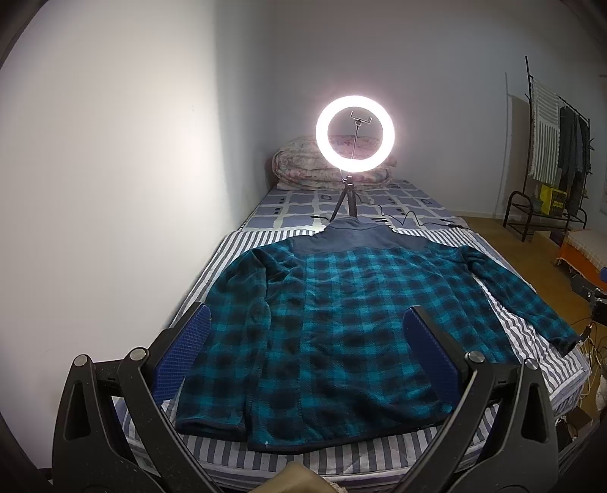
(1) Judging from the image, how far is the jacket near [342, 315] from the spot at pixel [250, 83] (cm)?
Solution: 113.4 centimetres
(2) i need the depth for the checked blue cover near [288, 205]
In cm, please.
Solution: 120.8 centimetres
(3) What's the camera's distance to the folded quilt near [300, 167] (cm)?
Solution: 146.1 centimetres
